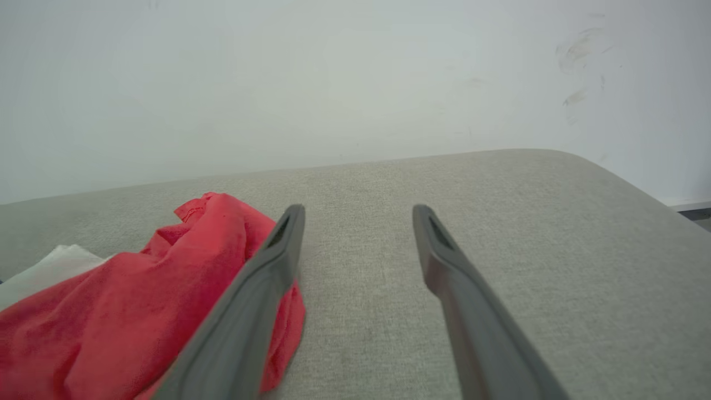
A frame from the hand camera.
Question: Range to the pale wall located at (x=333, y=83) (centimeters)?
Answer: 50.0 cm

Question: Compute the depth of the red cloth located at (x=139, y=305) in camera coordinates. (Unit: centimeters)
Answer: 12.9 cm

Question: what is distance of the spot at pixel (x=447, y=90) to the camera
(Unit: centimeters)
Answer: 51.0 cm

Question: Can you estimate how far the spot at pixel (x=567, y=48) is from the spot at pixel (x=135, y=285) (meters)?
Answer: 0.679 m

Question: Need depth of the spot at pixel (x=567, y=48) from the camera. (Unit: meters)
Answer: 0.473 m

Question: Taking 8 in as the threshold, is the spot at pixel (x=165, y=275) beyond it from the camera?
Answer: no

